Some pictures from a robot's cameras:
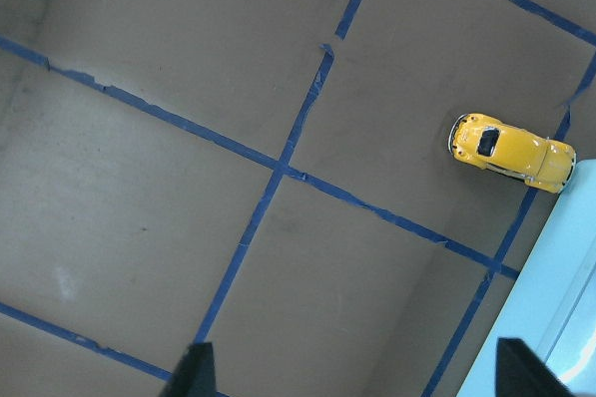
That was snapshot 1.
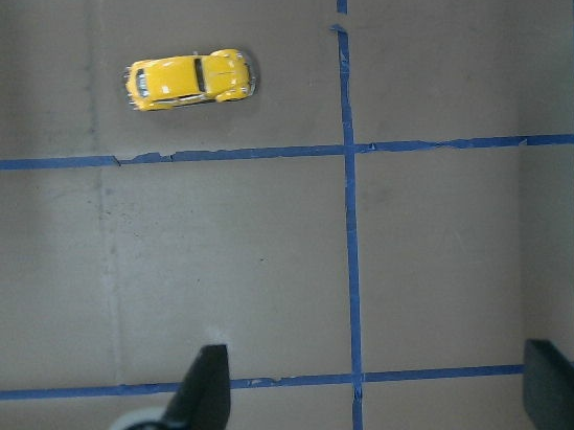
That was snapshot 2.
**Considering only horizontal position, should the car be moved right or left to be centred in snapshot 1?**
left

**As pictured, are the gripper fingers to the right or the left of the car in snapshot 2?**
right

